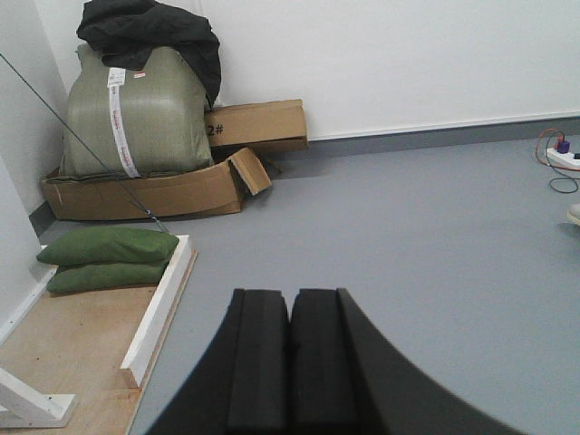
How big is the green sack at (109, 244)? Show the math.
Actual size: about 45.8 cm
Endpoints: (46, 247), (178, 242)
Apparent size = sqrt((178 - 46)^2 + (247 - 242)^2) = 132 px
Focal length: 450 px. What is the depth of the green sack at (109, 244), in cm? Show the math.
Distance from the camera = focal length * actual size / apparent size = 450 * 45.8 / 132 = 156.1 cm
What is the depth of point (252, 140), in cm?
213.6
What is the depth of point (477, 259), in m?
1.567
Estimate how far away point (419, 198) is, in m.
1.983
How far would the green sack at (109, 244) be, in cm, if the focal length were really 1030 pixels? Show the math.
Distance from the camera = focal length * actual size / apparent size = 1030 * 45.8 / 132 = 357.4 cm
